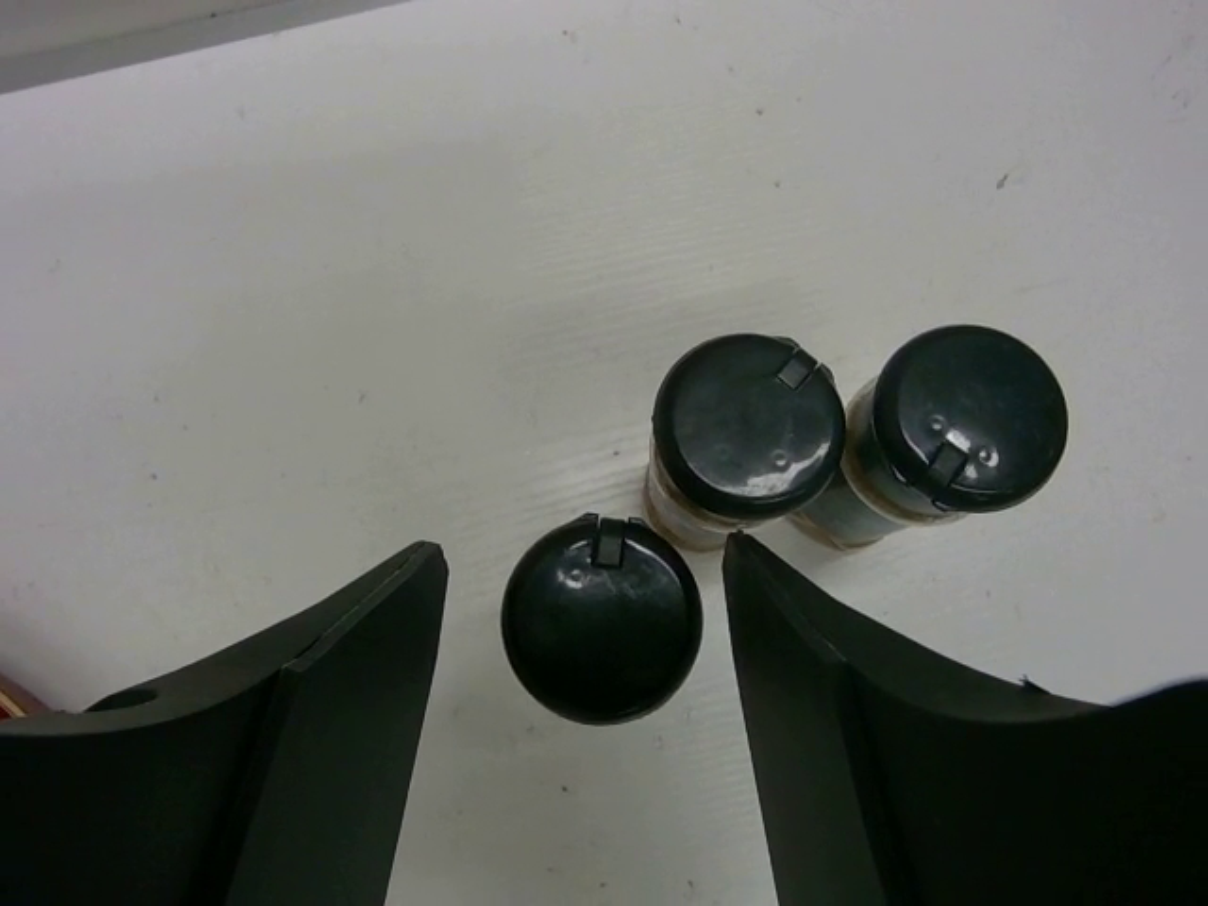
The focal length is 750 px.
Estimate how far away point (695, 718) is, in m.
0.243
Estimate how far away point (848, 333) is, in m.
0.269
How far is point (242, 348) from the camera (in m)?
0.271
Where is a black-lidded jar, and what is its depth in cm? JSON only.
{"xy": [748, 410], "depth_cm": 15.6}
